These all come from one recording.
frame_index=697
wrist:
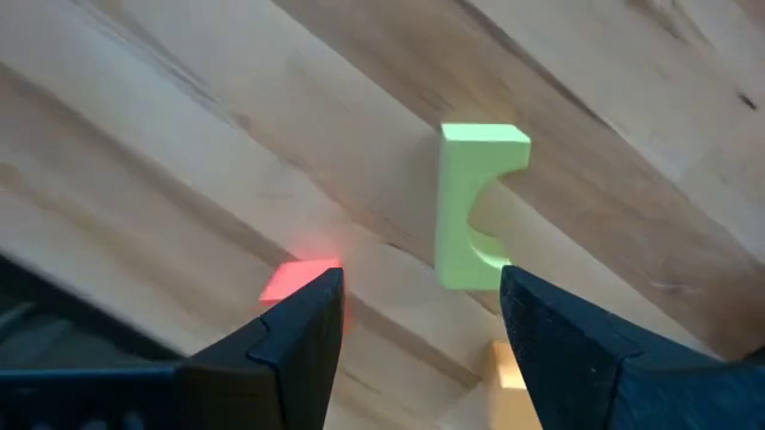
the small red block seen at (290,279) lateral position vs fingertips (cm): left by 5.5
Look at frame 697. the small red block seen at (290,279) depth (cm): 17.3
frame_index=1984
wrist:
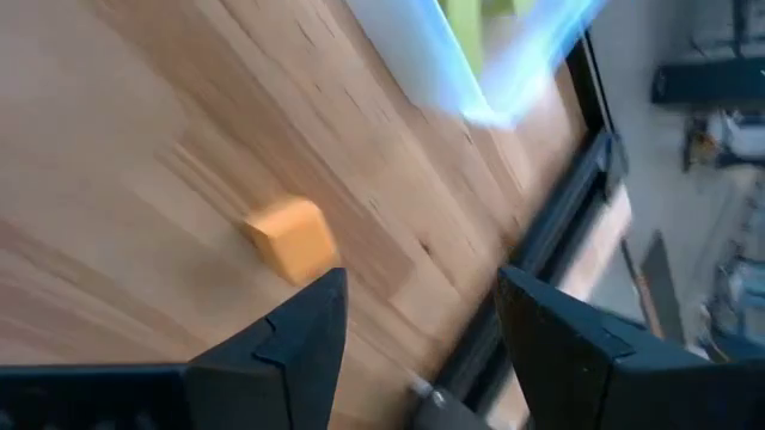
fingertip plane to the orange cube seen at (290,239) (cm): 7.7
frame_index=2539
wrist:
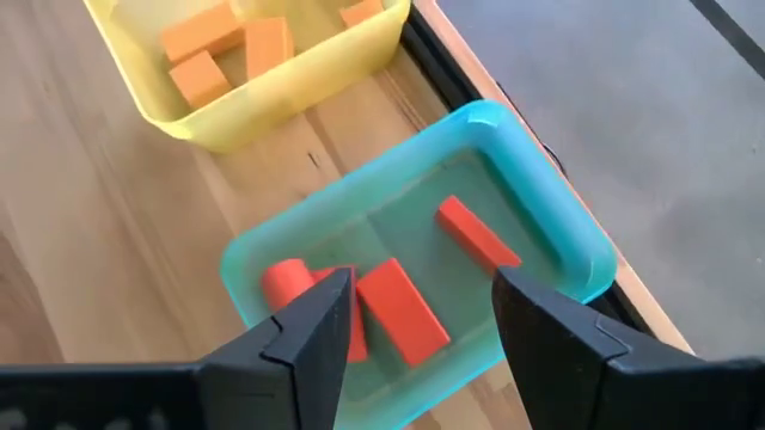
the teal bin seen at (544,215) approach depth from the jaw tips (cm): 14.0
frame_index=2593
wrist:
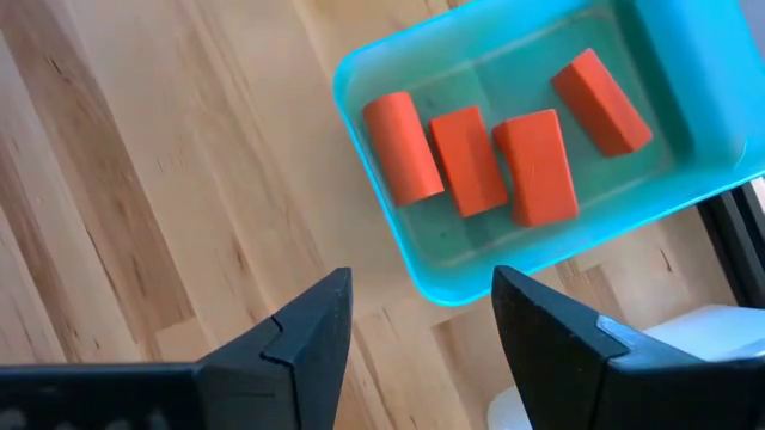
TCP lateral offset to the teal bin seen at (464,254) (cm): right by 3.6
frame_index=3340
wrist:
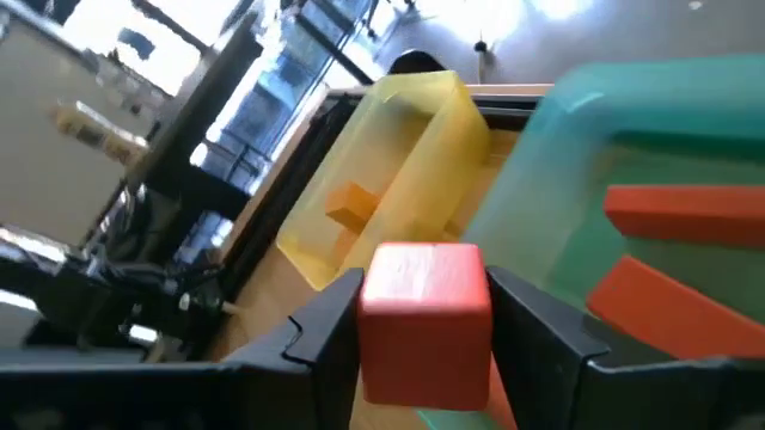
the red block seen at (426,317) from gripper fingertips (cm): 2.6
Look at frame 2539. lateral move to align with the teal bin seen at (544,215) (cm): right by 8.9
